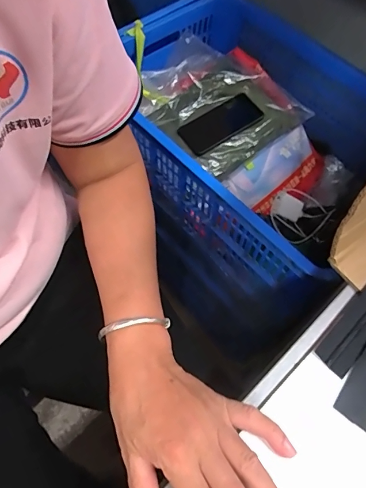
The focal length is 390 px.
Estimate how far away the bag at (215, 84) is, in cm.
82.7
